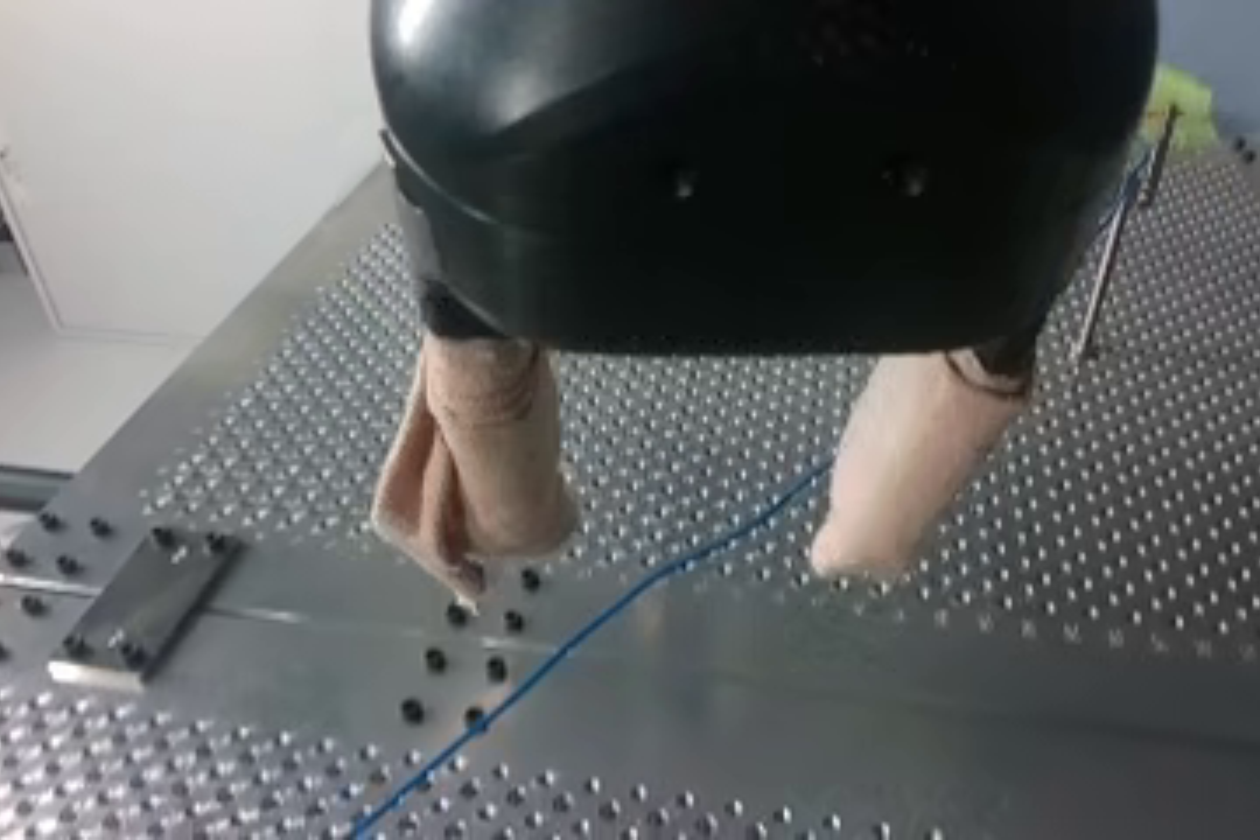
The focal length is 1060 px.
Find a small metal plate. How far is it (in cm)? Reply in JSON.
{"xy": [120, 638], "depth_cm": 52.3}
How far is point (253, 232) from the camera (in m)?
1.823
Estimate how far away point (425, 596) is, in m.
0.548
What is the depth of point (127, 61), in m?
1.655
